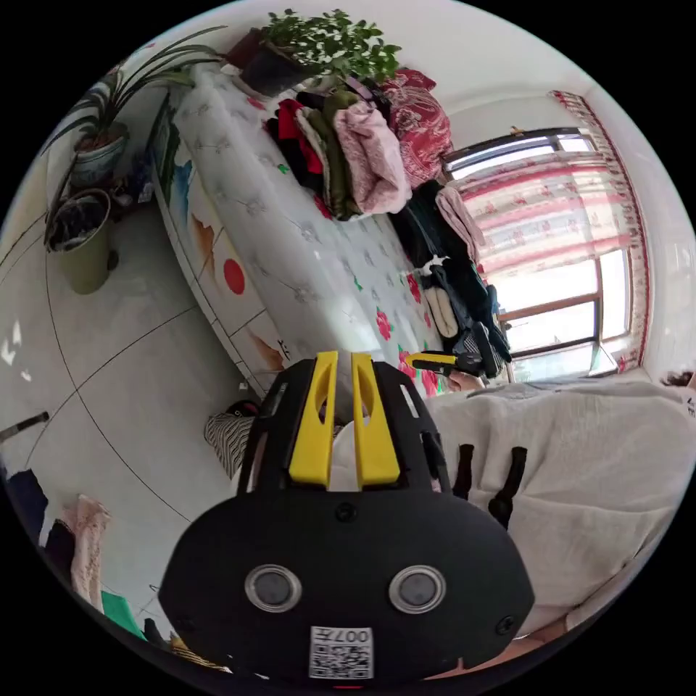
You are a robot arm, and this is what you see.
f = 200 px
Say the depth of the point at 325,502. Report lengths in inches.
1.9 inches.
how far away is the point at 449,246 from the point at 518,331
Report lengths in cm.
269.2 centimeters.
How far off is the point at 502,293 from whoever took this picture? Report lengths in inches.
97.7 inches.
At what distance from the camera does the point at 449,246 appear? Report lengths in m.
1.006 meters.
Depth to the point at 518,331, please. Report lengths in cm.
262.5 centimeters.
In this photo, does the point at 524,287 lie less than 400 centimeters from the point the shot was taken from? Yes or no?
Yes.
